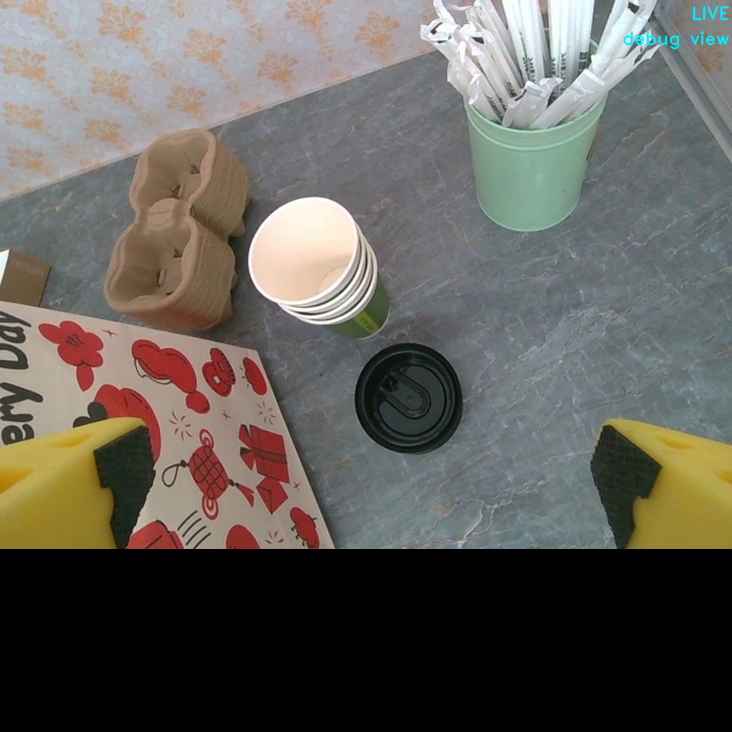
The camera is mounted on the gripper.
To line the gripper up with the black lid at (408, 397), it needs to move 1.3 inches right.
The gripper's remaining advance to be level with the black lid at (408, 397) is 9.2 inches.
